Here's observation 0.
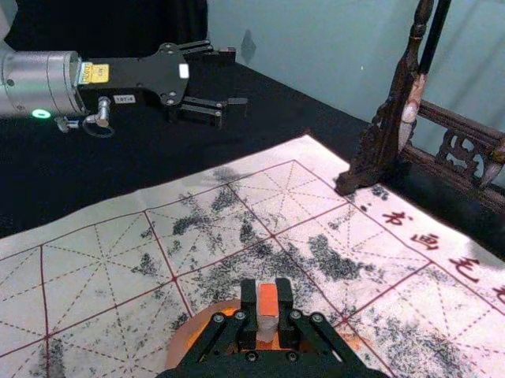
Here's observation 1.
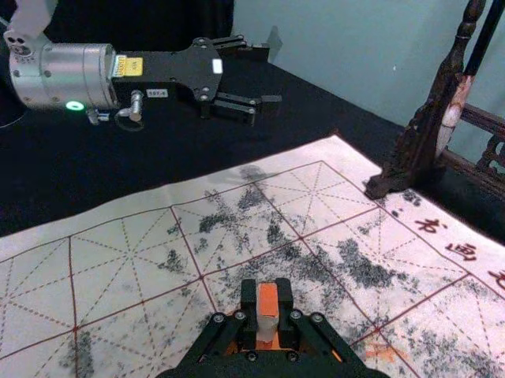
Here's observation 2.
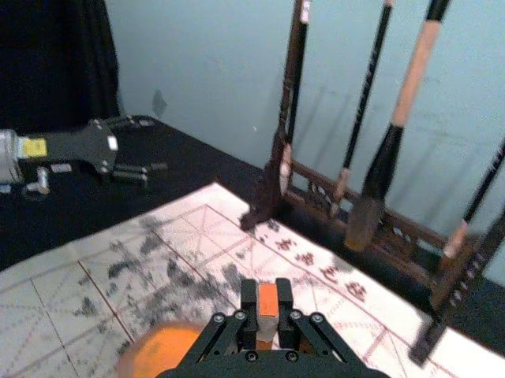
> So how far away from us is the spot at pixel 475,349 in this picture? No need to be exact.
30 cm
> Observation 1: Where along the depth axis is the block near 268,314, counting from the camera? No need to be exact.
14 cm
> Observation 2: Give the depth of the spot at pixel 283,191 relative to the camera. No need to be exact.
42 cm
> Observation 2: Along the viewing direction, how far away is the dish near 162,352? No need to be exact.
27 cm
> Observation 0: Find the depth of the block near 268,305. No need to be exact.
14 cm
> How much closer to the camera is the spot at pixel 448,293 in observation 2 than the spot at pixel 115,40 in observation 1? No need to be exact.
45 cm
